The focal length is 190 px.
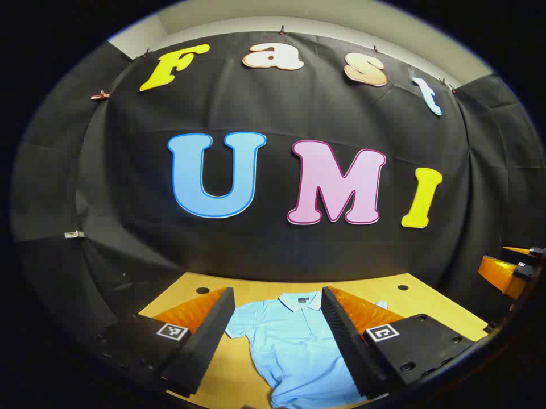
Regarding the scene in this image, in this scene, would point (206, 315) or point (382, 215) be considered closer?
point (206, 315)

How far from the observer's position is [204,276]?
28.15 inches

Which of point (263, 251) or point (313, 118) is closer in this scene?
point (313, 118)

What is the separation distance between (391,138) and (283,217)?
0.550 meters

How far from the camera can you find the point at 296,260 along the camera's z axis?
0.658 meters

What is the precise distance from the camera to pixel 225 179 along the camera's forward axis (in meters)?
0.571

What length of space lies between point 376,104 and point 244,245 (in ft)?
2.683

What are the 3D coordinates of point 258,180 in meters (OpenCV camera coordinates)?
(-0.046, -0.085, 0.580)

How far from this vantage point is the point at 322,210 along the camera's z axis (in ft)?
1.979

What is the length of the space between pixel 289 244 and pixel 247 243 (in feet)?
0.487

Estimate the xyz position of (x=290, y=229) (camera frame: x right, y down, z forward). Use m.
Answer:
(0.058, 0.095, 0.615)

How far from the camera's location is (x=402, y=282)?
61.6cm

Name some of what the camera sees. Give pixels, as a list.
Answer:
- counter (428, 301)

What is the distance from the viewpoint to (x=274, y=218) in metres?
0.605

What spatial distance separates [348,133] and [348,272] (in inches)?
24.39

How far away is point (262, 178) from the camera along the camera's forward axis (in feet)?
1.902

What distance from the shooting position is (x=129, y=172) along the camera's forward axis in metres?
0.546
